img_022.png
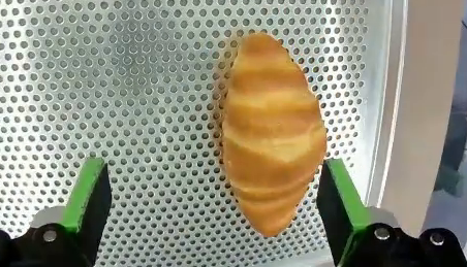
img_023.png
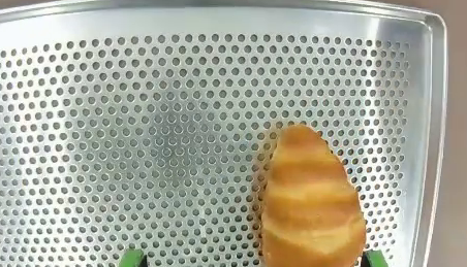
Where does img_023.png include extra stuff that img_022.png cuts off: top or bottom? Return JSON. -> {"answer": "top"}
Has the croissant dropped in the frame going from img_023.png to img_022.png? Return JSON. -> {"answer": "no"}
